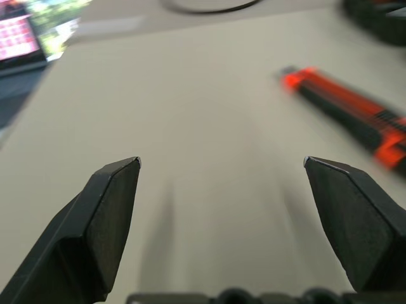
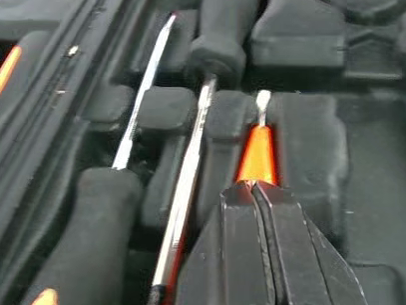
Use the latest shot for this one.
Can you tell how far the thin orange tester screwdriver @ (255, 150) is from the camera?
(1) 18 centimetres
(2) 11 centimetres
2
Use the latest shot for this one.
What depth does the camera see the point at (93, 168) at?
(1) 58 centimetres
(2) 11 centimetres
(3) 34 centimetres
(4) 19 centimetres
2
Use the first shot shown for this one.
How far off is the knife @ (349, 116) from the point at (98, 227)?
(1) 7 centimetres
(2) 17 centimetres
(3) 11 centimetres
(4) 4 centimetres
2
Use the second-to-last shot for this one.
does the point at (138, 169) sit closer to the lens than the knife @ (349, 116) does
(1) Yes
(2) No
1
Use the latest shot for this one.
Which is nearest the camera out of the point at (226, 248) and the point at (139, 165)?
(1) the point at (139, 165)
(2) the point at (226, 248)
2
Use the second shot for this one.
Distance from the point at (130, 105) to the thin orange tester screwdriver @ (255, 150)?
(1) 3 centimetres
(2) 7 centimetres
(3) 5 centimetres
3
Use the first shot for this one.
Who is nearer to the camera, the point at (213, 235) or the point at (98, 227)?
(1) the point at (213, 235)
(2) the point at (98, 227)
2
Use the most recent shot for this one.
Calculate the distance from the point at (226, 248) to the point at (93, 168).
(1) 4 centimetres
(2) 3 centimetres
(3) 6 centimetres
3
